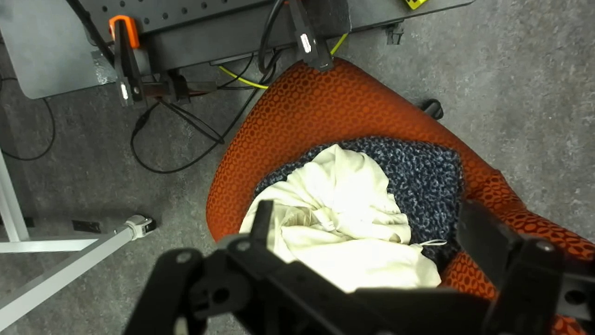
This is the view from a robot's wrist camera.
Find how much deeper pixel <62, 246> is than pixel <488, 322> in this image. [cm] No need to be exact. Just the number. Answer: 119
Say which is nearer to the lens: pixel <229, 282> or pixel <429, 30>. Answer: pixel <229, 282>
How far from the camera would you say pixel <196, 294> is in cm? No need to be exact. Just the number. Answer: 11
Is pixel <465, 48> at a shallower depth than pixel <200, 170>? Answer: yes
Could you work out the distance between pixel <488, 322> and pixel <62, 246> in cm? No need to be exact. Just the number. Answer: 152
